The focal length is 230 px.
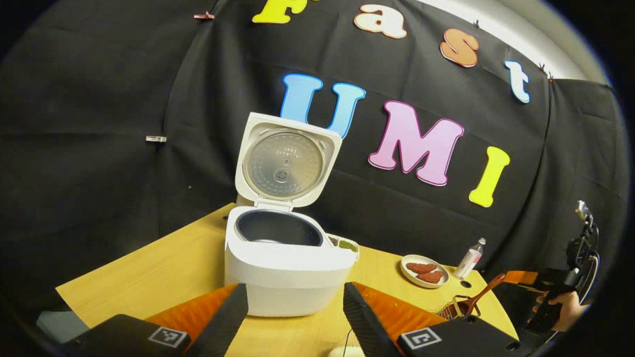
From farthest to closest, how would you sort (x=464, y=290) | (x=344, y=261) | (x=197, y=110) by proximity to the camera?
(x=197, y=110) > (x=464, y=290) > (x=344, y=261)

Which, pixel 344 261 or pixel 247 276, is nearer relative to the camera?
pixel 247 276

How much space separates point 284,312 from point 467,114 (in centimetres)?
102.5

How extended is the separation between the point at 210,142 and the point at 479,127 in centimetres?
120.0

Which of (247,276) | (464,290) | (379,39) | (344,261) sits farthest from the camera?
(379,39)

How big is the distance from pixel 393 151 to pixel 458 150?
306 mm

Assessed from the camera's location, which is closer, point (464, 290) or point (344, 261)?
point (344, 261)

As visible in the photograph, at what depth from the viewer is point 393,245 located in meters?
0.899

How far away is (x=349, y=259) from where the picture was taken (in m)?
0.361

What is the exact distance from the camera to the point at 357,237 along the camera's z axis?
913 millimetres

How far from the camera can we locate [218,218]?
0.730 metres

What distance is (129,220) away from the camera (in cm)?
72.9

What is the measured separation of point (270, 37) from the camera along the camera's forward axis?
2.530 feet

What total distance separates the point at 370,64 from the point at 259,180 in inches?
27.02

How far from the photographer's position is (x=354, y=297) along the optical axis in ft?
0.418

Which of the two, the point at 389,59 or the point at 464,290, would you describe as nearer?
the point at 464,290

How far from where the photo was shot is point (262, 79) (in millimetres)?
824

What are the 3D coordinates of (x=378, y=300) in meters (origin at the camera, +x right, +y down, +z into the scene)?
(0.041, 0.087, 0.118)

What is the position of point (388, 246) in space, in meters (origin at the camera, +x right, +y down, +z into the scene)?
(0.316, 0.333, 0.902)

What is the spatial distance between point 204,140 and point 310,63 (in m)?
0.592

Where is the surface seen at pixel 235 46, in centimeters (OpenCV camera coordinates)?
(-34.2, -67.3, 77.6)

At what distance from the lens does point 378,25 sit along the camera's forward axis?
725 millimetres

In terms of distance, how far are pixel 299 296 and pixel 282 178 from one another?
1.062 feet
